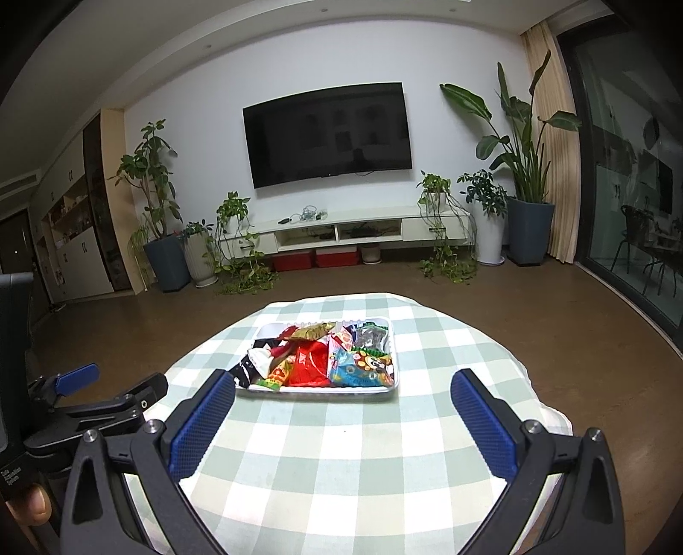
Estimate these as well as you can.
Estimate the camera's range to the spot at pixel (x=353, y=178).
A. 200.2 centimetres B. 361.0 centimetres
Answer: A
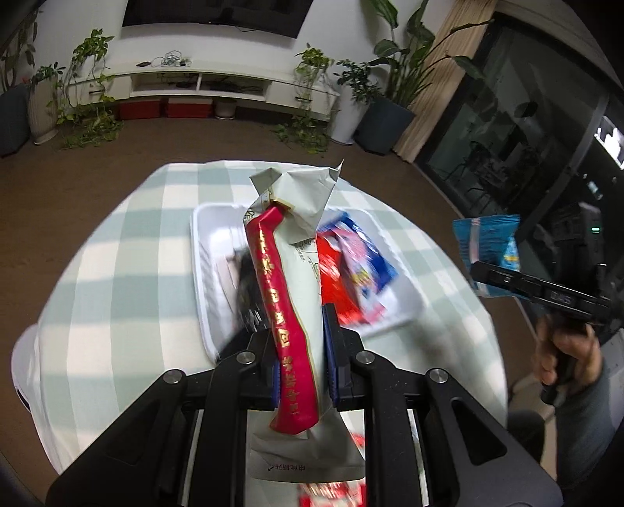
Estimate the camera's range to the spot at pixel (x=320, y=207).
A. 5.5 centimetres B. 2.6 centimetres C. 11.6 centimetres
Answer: C
